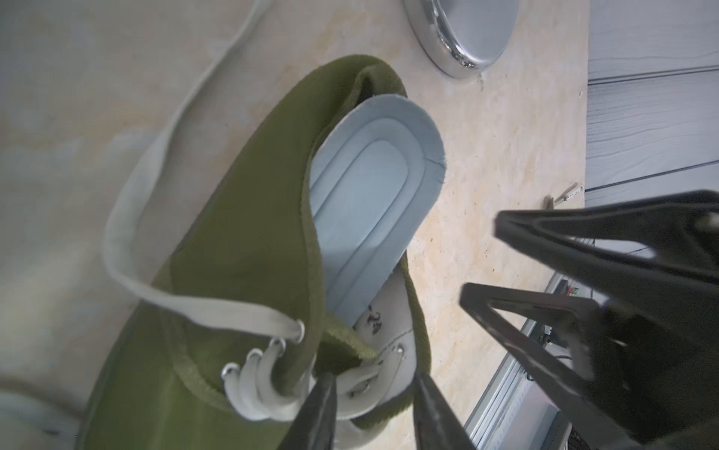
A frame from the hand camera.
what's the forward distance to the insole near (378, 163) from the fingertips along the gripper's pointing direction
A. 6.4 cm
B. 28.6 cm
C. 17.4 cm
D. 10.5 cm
A
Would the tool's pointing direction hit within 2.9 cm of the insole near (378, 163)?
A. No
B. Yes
A
